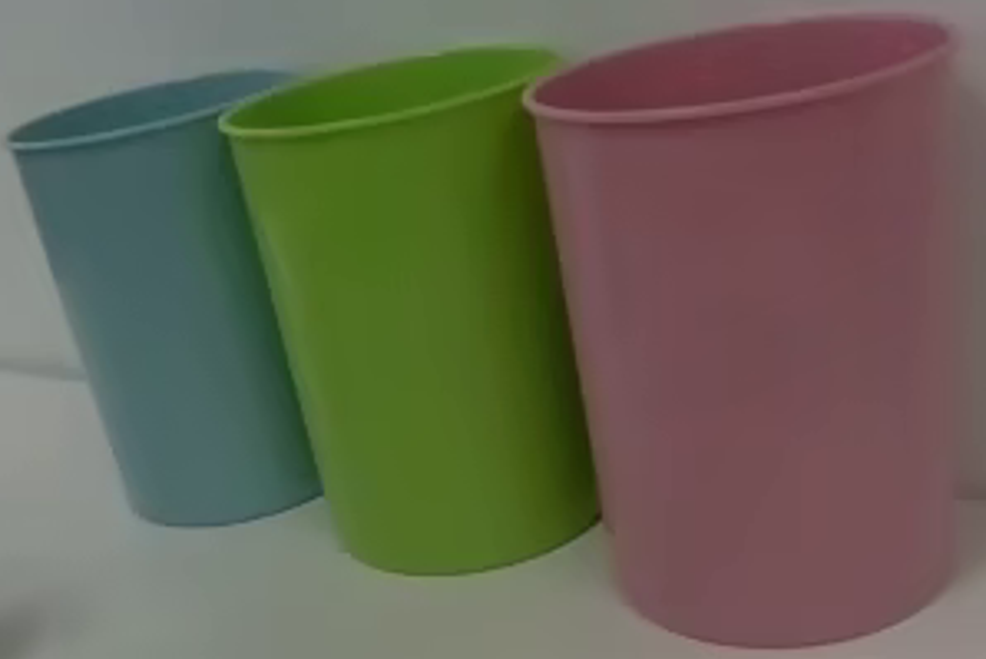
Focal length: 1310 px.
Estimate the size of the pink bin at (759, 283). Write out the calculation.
True size ≈ 25.0 cm
Edge pixels: (739, 28), (739, 644)
Apparent size = 644 - 28 = 616 px
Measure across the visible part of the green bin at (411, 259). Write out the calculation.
True size ≈ 24.8 cm
Edge pixels: (383, 63), (484, 566)
Apparent size = sqrt((484 - 383)^2 + (566 - 63)^2) = 513 px
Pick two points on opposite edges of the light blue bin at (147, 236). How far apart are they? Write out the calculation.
True size ≈ 25.1 cm
Edge pixels: (142, 87), (225, 520)
Apparent size = sqrt((225 - 142)^2 + (520 - 87)^2) = 441 px
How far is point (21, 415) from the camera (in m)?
0.92
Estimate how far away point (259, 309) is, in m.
0.65
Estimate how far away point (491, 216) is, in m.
0.53
